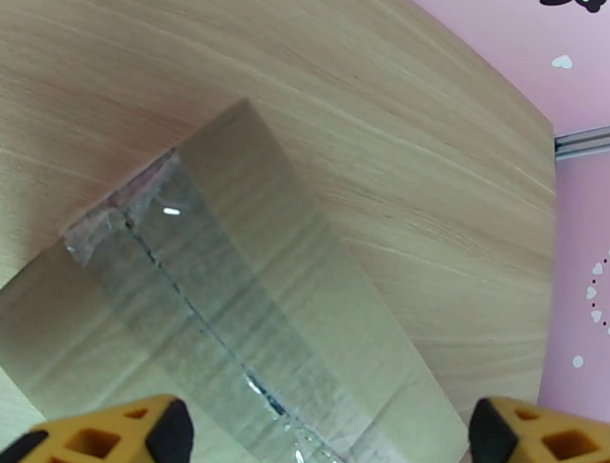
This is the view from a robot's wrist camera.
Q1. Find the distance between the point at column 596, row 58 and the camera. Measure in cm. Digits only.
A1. 47.2

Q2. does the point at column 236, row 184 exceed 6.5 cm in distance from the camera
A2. yes

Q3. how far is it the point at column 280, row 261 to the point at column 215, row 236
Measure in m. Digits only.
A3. 0.028

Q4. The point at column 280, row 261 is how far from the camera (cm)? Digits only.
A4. 15.9

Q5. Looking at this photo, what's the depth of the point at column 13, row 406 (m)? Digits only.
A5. 0.217

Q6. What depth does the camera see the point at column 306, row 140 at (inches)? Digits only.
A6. 14.5

